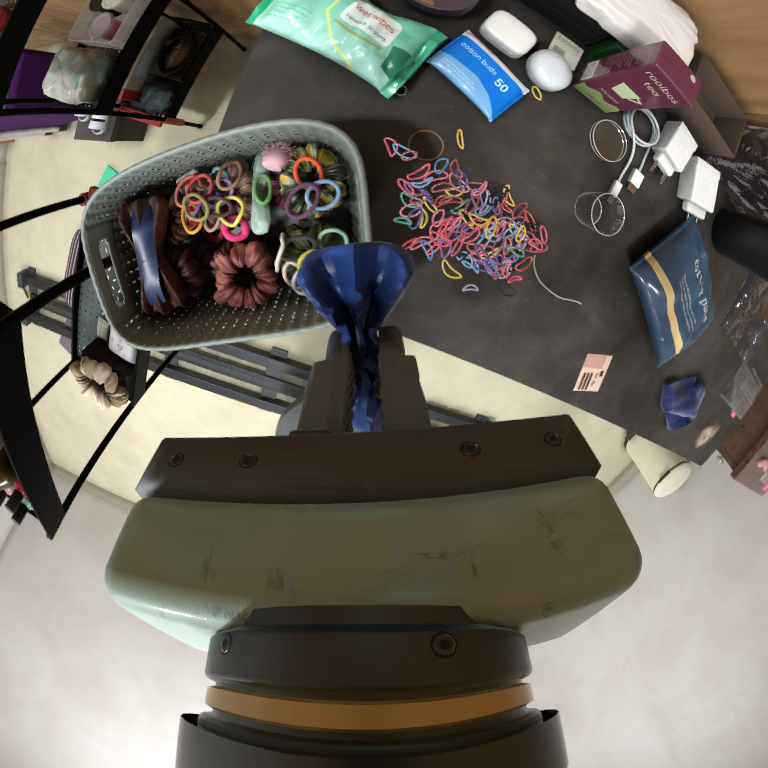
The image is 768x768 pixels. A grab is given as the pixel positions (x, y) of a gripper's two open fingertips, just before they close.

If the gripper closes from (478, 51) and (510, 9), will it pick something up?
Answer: Yes

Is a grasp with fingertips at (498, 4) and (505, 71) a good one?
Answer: Yes

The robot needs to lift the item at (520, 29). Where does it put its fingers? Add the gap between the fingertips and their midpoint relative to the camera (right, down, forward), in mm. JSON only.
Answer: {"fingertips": [[498, 64], [512, 12]], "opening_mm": 66, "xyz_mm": [105, -299, 164]}

